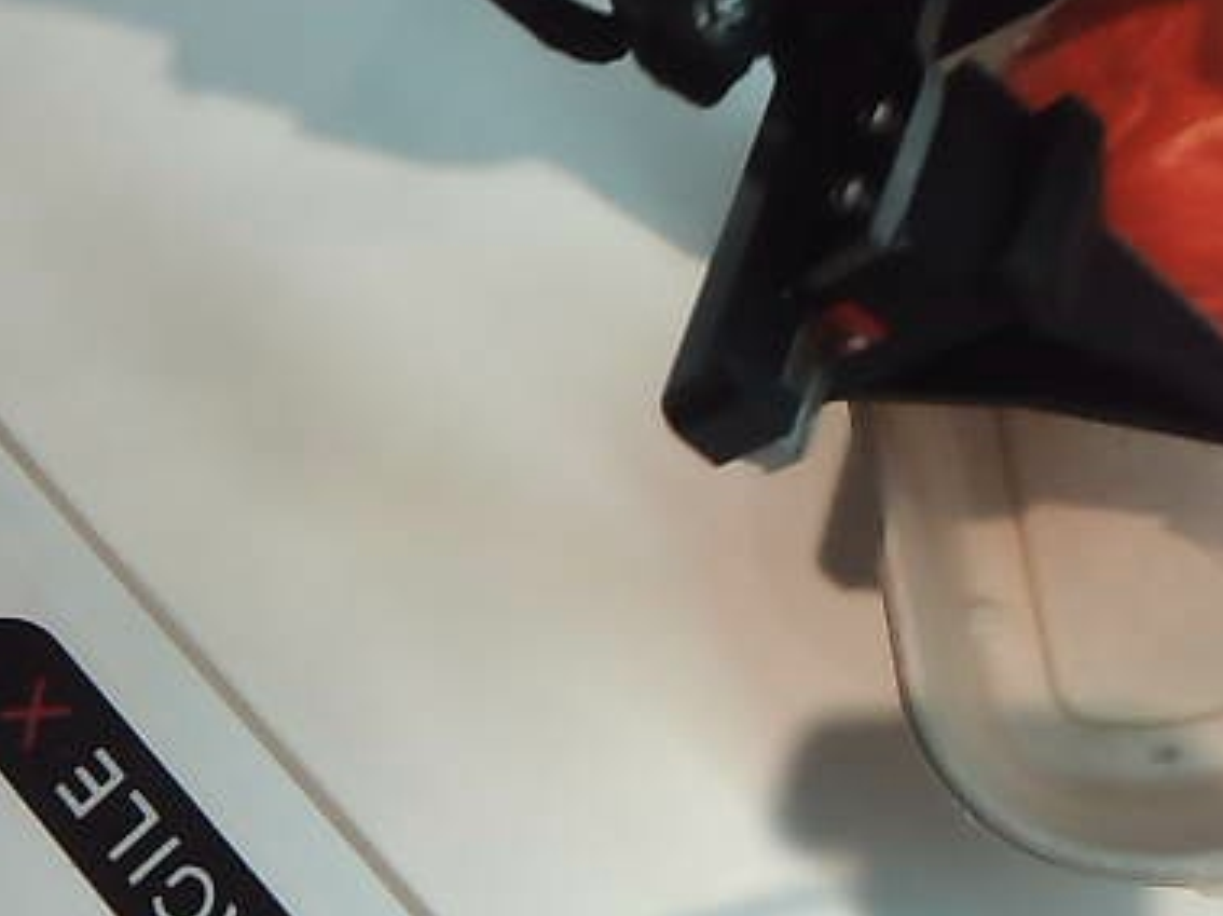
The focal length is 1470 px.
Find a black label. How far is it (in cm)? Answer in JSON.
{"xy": [105, 797], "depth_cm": 32.8}
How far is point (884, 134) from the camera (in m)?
0.169
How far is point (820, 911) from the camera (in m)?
0.308
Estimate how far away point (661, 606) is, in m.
0.327
